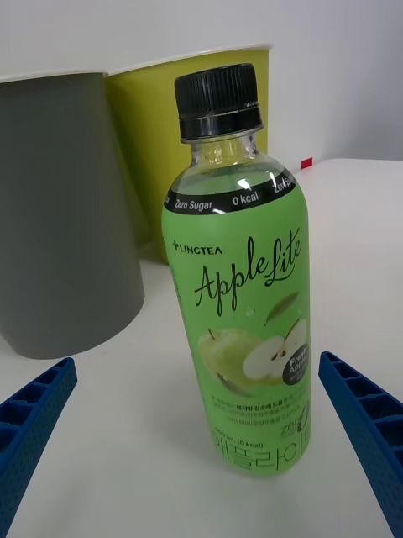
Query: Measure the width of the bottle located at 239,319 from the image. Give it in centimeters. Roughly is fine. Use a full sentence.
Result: The breadth of the bottle located at 239,319 is about 6 cm.
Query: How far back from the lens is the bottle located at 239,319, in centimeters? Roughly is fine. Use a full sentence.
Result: The range from the camera to the bottle located at 239,319 is 14 cm.
